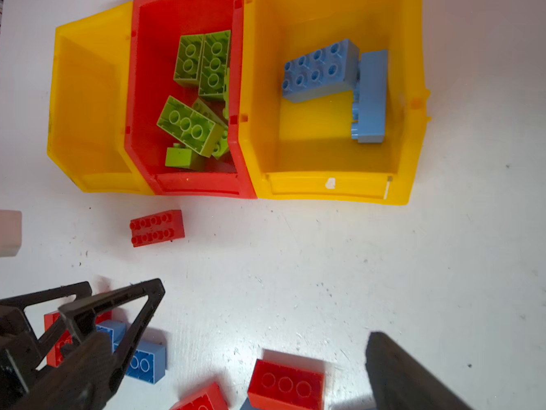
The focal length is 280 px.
In which direction, right or left, would the blue brick located at column 369, row 111 travel across the frame if it were taken away from the middle?
Options: left | right
=> right
If the lime green lego located at column 181, row 121 drifted to the left in the image, would it gain clearance from the blue brick located at column 369, row 111?
Options: yes | no
=> yes
If the robot must push one through a tight opening, which is the safer choice, the red container located at column 202, row 5 or the lime green lego located at column 181, row 121?
Options: the red container | the lime green lego
=> the lime green lego
Say the lime green lego located at column 181, row 121 is blown rightward. Does it drift toward the edge or the middle of the image?
Options: the edge | the middle
=> the middle
